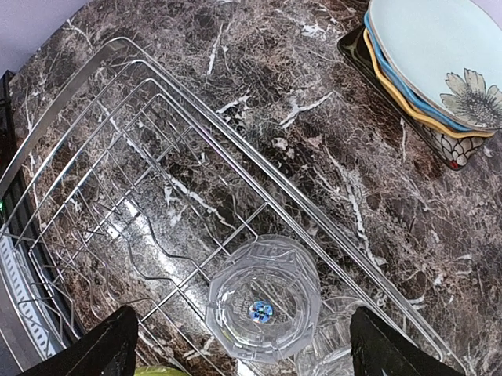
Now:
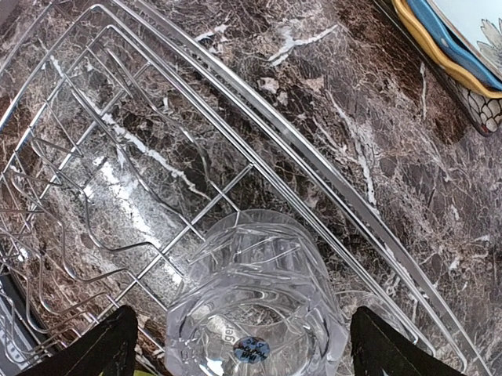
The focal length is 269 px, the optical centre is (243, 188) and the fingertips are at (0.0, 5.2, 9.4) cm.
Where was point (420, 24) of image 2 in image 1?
[393, 87]
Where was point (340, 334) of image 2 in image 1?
[316, 301]
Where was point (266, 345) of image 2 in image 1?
[270, 308]
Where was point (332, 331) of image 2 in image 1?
[311, 299]
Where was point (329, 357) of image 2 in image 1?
[309, 318]
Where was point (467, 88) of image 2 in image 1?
[440, 132]
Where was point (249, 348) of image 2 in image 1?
[259, 310]
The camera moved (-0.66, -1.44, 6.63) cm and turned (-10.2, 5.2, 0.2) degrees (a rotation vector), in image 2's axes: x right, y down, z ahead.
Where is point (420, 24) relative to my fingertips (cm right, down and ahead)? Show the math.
Match in image 1: (393, 87)
Lens distortion: too large to triangulate
Depth by eye ~ 14.2 cm
Right of the camera ~ 13.0 cm
Down from the camera ~ -12.1 cm
Offset = (right, down, depth) - fingertips = (13.0, -12.1, 14.2) - (0.0, 5.2, 9.4) = (13.0, -17.3, 4.8) cm
Would the fingertips close on that exact spot? no
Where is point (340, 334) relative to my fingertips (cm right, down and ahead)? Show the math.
Match in image 1: (316, 301)
Lens distortion: too large to triangulate
Depth by eye ~ 8.0 cm
Right of the camera ~ 3.3 cm
Down from the camera ~ 5.1 cm
Offset = (right, down, depth) - fingertips = (3.3, 5.1, 8.0) - (0.0, 5.2, 9.4) = (3.3, -0.1, -1.4) cm
Would the fingertips close on that exact spot? maybe
